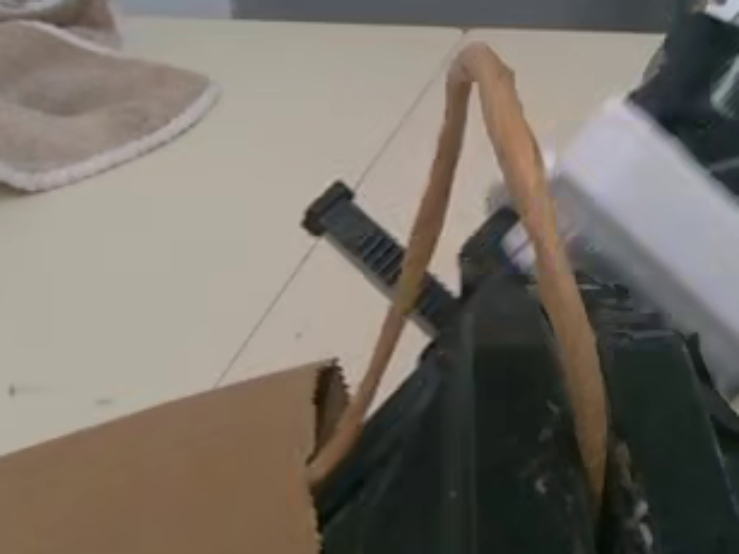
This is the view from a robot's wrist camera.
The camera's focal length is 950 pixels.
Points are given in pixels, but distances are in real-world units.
Q: If I drew a straight line from the spot at pixel (x=148, y=162) to the spot at pixel (x=71, y=107), how long would it be?
A: 9.7 cm
Q: Which is further off, the spot at pixel (x=148, y=162) or the spot at pixel (x=540, y=201)?
A: The spot at pixel (x=148, y=162)
Q: What is the depth value of the spot at pixel (x=302, y=299)?
A: 48.7 cm
